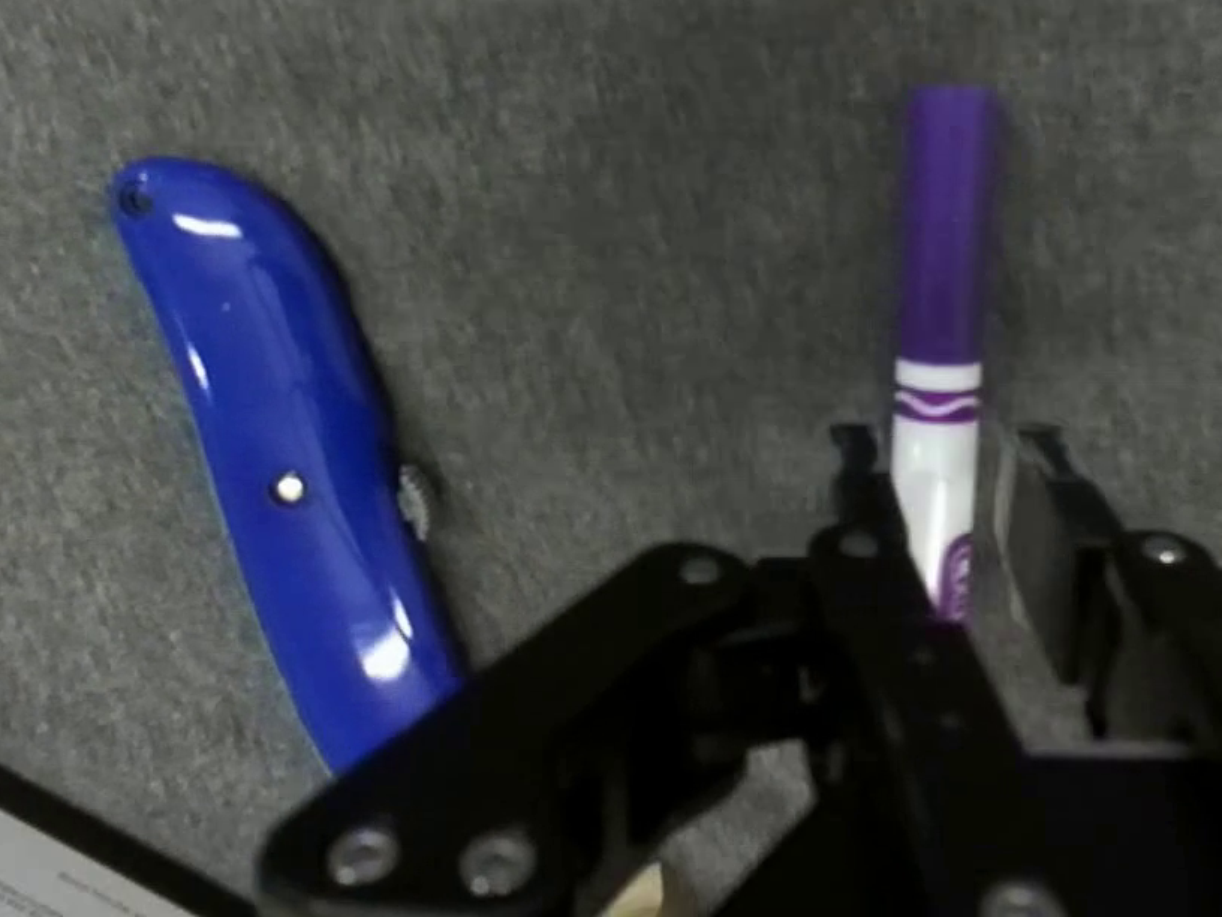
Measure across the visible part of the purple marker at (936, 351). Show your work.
True size ~ 1.3 cm
Opposite edges: (898, 350), (980, 354)
Size in the image = sqrt((980 - 898)**2 + (354 - 350)**2) = 82 px
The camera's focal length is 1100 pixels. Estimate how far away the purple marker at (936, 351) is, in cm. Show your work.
Distance from the camera = focal length * true size / size in the image = 1100 * 1.3 / 82 = 17.4 cm
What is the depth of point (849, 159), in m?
0.187
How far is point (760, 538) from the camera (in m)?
0.205
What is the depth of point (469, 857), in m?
0.082
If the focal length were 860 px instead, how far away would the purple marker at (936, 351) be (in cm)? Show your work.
Distance from the camera = focal length * true size / size in the image = 860 * 1.3 / 82 = 13.6 cm
